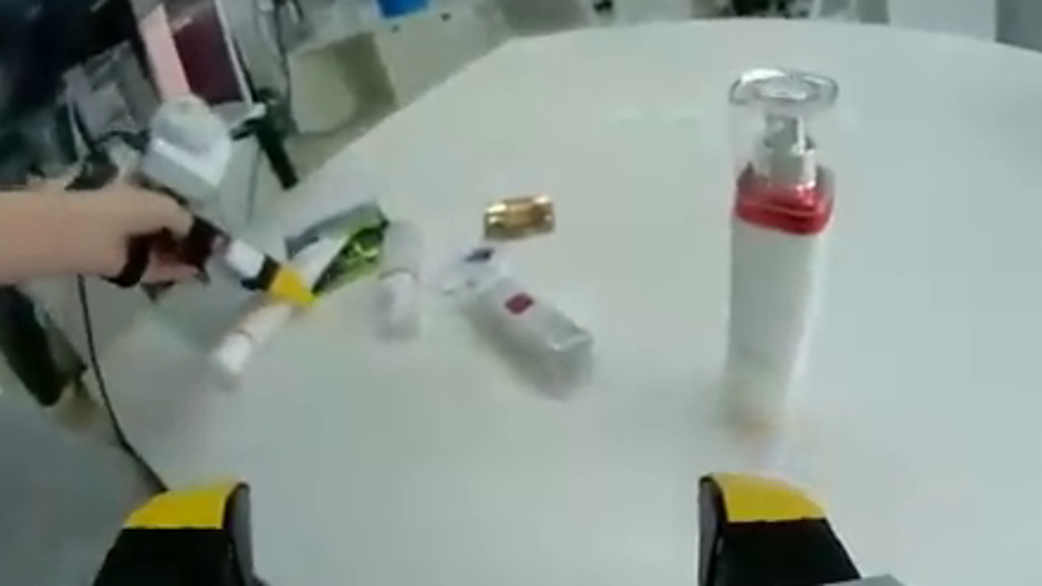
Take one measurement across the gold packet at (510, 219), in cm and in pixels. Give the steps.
Physical size ≈ 6.8 cm
Opposite edges: (481, 222), (555, 215)
Size in pixels = sqrt((555 - 481)^2 + (222 - 215)^2) = 74 px
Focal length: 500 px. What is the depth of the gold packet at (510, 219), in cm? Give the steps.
Distance = focal length * physical size / size in pixels = 500 * 6.8 / 74 = 45.9 cm
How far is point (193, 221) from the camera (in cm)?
33.6
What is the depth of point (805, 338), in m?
0.179
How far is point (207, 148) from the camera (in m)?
0.339
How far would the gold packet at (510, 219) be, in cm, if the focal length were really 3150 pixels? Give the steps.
Distance = focal length * physical size / size in pixels = 3150 * 6.8 / 74 = 289.5 cm
